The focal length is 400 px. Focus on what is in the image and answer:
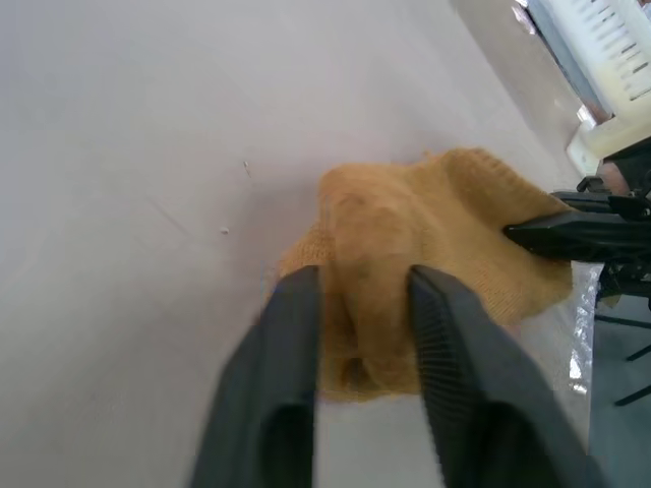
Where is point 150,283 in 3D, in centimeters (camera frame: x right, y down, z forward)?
(-4.3, 0.9, 9.9)

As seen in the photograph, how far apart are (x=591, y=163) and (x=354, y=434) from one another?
1.466 feet

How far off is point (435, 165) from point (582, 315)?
15.9 cm

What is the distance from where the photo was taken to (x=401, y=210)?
0.112 metres

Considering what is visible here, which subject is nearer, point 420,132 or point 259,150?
point 259,150

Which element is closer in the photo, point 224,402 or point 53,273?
point 224,402

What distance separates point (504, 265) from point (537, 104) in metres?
0.310

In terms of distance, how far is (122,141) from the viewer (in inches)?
4.30

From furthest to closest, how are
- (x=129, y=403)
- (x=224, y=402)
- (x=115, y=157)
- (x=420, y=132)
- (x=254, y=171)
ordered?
(x=420, y=132) → (x=254, y=171) → (x=115, y=157) → (x=129, y=403) → (x=224, y=402)

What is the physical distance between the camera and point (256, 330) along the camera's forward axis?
0.075m

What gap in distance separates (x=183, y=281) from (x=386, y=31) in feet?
0.694

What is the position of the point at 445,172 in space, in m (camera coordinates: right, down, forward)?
(0.055, -0.034, 0.184)

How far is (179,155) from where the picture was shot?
0.391ft

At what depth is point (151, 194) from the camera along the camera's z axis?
0.109 meters

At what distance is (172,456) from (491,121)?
30.1 centimetres

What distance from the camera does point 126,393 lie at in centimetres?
8.6

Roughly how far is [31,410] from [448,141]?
22.7cm

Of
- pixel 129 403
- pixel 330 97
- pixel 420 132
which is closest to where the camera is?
pixel 129 403

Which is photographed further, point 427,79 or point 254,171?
point 427,79

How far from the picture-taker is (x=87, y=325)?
0.087m

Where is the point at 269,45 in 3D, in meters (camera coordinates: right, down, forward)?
(-0.023, -0.084, 0.167)

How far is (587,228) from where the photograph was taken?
18.7 cm

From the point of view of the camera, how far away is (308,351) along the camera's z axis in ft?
0.227
